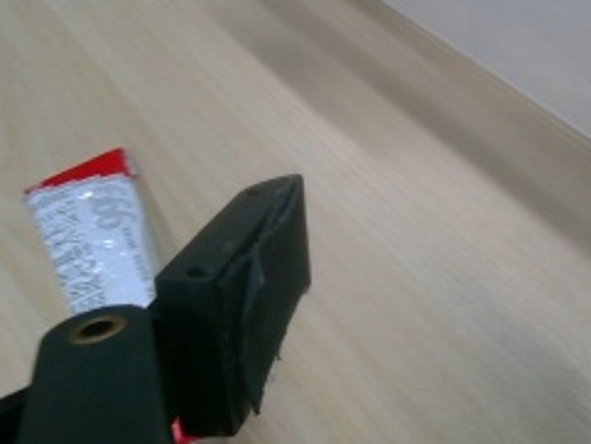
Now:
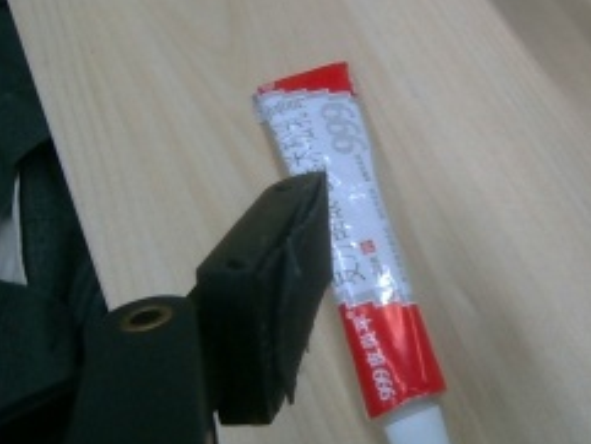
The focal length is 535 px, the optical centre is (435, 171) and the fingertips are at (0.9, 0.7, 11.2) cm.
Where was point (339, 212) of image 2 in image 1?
[99, 283]
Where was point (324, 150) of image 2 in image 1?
[88, 230]
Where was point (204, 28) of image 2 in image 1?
out of view
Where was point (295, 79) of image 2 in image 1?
[65, 174]
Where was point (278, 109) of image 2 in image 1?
[42, 204]
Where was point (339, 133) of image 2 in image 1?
[107, 212]
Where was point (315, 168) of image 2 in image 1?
[74, 248]
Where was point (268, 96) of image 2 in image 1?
[33, 195]
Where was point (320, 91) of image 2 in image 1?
[89, 179]
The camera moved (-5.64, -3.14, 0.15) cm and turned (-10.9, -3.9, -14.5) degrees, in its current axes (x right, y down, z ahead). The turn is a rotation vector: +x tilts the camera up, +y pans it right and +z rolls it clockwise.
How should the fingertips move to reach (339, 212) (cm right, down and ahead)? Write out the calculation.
Match in image 1: (99, 283)
Lens distortion: small
Corrected for the turn = (99, 283) rotated by (10.9, 3.9, 14.5) degrees = (146, 100)
Parallax in x = 146 - 339 = -193 px
Pixels from centre = 146 - 435 = -289 px
Depth = (focal length * move right - pixels from centre * move ahead) / parallax = (535 * (-5.64) - (-289) * 0.15) / (-193) = (-3017.4 - (-43.35)) / (-193) = -2974.05 / (-193) = 15.4 cm
Right of the camera = (x - centre x) * depth / focal length = (339 - 435) * 15.4 / 535 = -2.8 cm
Down from the camera = (y - centre y) * depth / focal length = (212 - 171) * 15.4 / 535 = 1.2 cm
Offset = (right, down, depth) - fingertips = (-2.8, 1.2, 15.4) - (0.9, 0.7, 11.2) = (-3.7, 0.5, 4.2) cm
Would closing now pinch that exact spot? no
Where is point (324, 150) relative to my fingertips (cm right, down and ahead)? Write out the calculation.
Match in image 1: (88, 230)
Lens distortion: small
Corrected for the turn = (88, 230) rotated by (10.9, 3.9, 14.5) degrees = (143, 47)
Parallax in x = 143 - 324 = -181 px
Pixels from centre = 143 - 435 = -292 px
Depth = (focal length * move right - pixels from centre * move ahead) / parallax = (535 * (-5.64) - (-292) * 0.15) / (-181) = (-3017.4 - (-43.8)) / (-181) = -2973.6 / (-181) = 16.4 cm
Right of the camera = (x - centre x) * depth / focal length = (324 - 435) * 16.4 / 535 = -3.4 cm
Down from the camera = (y - centre y) * depth / focal length = (150 - 171) * 16.4 / 535 = -0.6 cm
Offset = (right, down, depth) - fingertips = (-3.4, -0.6, 16.4) - (0.9, 0.7, 11.2) = (-4.3, -1.3, 5.2) cm
Would closing now pinch that exact spot? no
